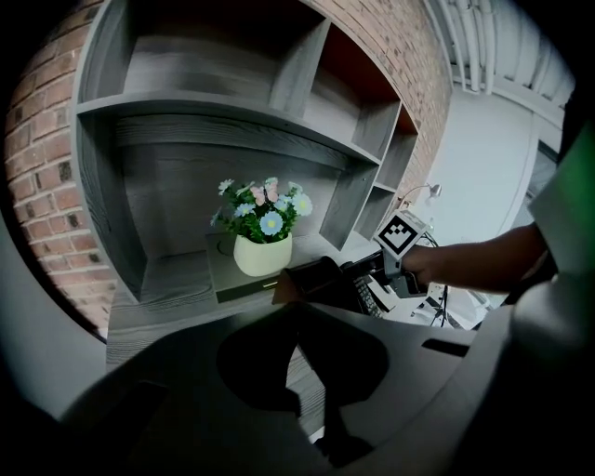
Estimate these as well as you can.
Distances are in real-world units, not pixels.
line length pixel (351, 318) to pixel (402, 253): 8 inches.
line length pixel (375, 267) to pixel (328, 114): 16 inches.
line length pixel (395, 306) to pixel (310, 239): 15 inches.
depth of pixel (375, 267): 10 inches.
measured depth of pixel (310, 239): 22 inches.
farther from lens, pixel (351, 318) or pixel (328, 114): Pixel (328, 114).
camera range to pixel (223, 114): 7 inches.
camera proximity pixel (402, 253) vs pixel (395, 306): Pixel (402, 253).
